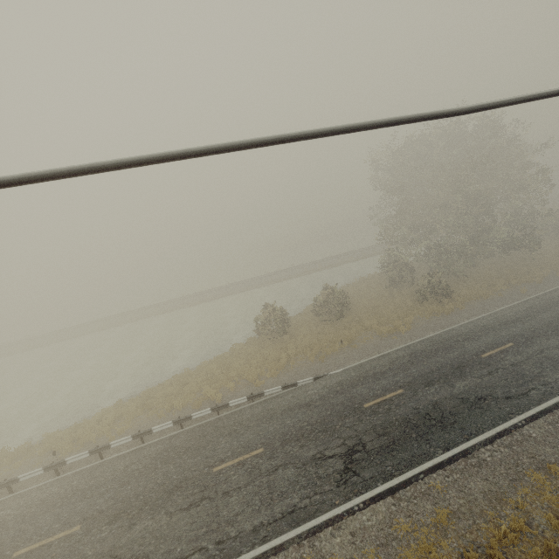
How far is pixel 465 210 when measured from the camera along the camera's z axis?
83.2 ft

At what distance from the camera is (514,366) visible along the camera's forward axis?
14.0 meters

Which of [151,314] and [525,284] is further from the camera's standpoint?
[151,314]

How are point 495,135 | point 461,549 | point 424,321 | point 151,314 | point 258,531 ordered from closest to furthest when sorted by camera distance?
point 461,549
point 258,531
point 424,321
point 495,135
point 151,314

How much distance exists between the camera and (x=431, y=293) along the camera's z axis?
25016 millimetres

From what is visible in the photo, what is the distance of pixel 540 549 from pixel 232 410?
12681 mm

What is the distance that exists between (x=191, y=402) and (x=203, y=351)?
840 centimetres

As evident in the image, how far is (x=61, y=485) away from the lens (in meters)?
13.1

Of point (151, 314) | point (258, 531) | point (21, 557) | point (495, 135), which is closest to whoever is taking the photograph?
point (258, 531)

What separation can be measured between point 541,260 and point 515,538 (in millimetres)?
29097

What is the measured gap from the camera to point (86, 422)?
17391mm

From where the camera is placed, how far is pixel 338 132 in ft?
7.76

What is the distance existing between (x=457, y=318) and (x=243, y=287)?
99.8ft

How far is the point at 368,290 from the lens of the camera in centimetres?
2988

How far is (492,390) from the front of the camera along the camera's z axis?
12.8 metres

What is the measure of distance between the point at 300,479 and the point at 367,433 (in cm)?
344

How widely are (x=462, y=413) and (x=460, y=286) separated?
1648 centimetres

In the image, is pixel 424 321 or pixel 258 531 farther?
pixel 424 321

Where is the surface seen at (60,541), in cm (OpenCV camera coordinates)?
(-809, 971, 1034)

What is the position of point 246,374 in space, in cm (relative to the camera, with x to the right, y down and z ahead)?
(-221, 640, 1888)

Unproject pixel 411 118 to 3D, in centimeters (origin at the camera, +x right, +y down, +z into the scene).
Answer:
(118, -143, 249)

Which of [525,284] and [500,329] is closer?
[500,329]
